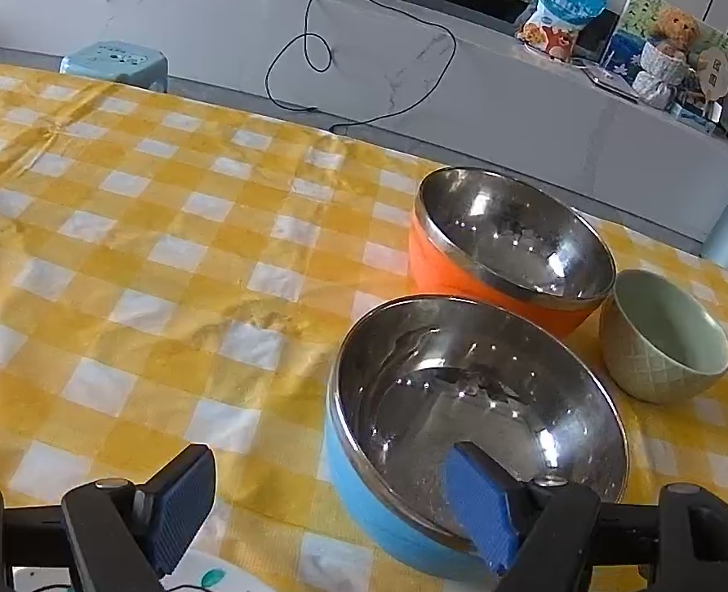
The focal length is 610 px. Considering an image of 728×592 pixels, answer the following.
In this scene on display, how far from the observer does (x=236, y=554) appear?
0.709 feet

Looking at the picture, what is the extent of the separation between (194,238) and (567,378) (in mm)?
229

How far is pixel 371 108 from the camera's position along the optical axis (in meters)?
1.48

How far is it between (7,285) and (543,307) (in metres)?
0.28

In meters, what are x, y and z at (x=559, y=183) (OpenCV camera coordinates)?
(0.526, -0.302, 1.560)

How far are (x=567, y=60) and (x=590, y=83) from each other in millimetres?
137

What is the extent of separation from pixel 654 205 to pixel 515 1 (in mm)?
691

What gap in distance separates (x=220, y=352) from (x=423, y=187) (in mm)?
145

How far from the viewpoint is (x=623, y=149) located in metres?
1.49

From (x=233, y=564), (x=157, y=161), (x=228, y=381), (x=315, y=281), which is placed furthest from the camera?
(x=157, y=161)

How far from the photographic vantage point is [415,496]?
22.0cm

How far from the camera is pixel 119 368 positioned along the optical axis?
271mm

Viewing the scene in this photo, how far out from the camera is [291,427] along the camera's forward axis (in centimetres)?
27.5

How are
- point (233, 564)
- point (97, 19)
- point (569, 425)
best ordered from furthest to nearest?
point (97, 19), point (569, 425), point (233, 564)

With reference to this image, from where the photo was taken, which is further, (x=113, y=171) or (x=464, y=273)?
(x=113, y=171)

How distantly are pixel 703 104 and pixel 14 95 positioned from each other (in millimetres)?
1693

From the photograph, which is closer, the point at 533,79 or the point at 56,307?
the point at 56,307

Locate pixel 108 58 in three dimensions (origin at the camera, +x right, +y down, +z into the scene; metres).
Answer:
(-0.530, -0.504, 1.130)

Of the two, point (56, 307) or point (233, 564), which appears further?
point (56, 307)

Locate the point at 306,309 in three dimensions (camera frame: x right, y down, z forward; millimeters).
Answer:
(-32, 8, 339)

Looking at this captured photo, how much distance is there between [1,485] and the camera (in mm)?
206

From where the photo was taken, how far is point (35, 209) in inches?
13.37

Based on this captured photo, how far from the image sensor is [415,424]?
24.3 centimetres
